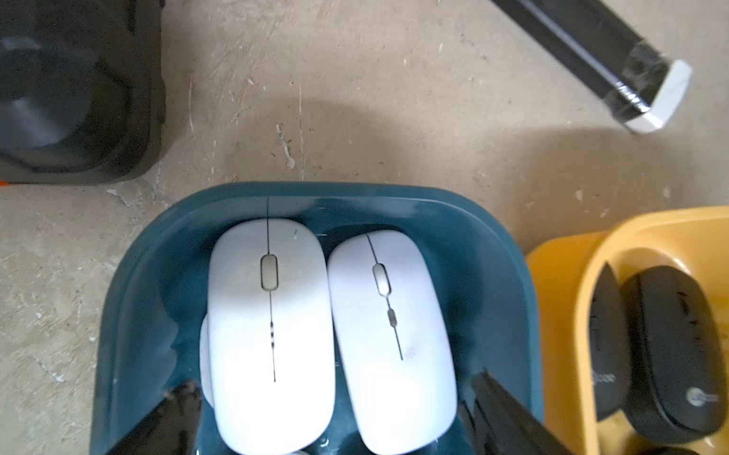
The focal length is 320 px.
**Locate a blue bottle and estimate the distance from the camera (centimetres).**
blue bottle not visible

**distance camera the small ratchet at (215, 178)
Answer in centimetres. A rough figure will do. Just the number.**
no small ratchet visible

**At which pixel can you see the blue bin, and how far away, in centimetres?**
(495, 242), 14cm

